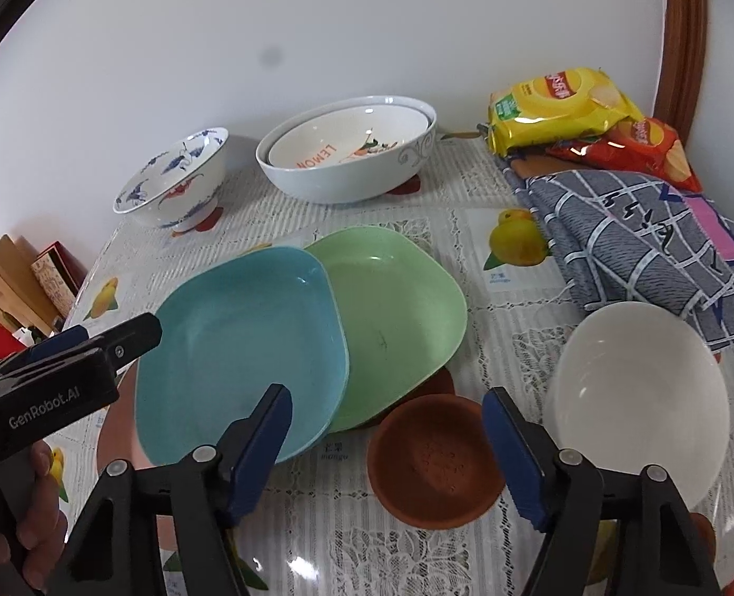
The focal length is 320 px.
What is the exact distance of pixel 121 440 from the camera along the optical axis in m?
0.195

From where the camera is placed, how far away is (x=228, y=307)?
0.718 feet

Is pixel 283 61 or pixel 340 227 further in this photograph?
pixel 283 61

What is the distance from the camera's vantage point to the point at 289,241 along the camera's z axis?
305mm

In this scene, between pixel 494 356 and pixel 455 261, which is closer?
pixel 494 356

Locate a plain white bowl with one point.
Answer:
[637, 396]

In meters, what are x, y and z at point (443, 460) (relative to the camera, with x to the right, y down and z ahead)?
(0.041, 0.089, 0.158)

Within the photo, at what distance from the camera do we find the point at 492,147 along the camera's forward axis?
13.54 inches

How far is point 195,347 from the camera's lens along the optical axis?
20.8 centimetres

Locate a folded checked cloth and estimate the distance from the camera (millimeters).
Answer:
(642, 243), 153 millimeters

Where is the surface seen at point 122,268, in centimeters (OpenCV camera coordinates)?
(-34.4, -4.4, 36.1)

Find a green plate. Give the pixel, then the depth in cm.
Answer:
(395, 316), 23.4 cm

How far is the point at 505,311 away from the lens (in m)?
0.221

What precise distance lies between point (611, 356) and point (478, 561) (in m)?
0.143

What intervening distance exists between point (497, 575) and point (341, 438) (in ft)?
0.421

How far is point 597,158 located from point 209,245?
458 mm

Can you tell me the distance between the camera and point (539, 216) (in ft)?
0.838

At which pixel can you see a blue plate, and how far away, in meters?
(242, 347), 0.203 meters

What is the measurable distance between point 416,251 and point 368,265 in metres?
0.047

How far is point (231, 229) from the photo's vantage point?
1.138 ft

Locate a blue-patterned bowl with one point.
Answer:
(174,179)

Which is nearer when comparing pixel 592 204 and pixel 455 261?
pixel 592 204

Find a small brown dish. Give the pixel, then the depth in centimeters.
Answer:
(432, 460), 16.0 centimeters
